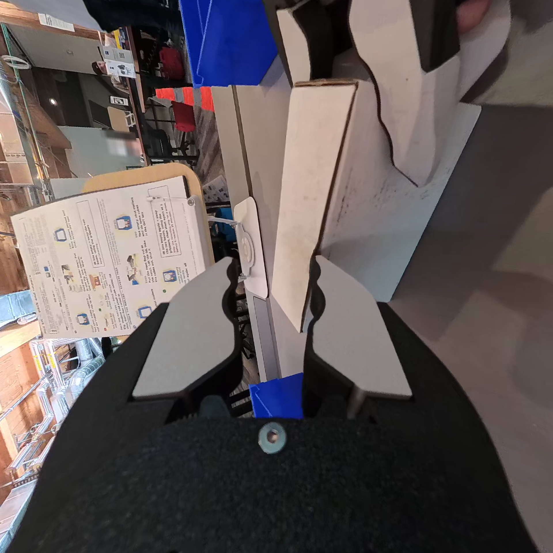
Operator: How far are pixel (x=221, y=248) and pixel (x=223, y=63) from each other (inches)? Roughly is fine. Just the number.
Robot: 66
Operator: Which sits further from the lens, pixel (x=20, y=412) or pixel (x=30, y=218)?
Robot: pixel (x=20, y=412)
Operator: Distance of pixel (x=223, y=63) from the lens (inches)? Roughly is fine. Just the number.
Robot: 12
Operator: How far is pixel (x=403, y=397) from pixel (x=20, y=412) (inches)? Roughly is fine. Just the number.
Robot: 221
